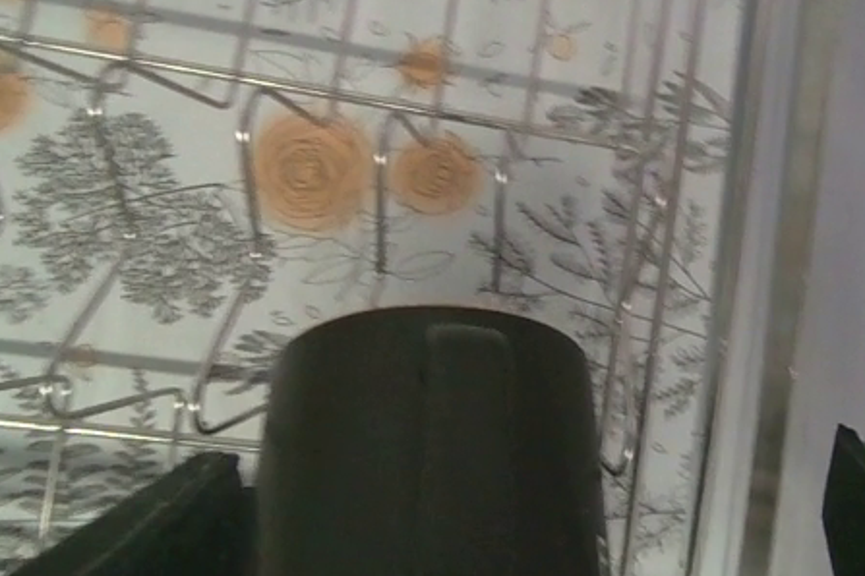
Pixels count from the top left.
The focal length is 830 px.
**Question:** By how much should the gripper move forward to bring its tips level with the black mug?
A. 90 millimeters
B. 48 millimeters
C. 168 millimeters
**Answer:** B.

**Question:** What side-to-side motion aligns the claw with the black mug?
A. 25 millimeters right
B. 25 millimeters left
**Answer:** B.

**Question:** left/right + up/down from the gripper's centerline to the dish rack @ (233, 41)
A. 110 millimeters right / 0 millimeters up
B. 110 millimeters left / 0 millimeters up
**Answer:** B.

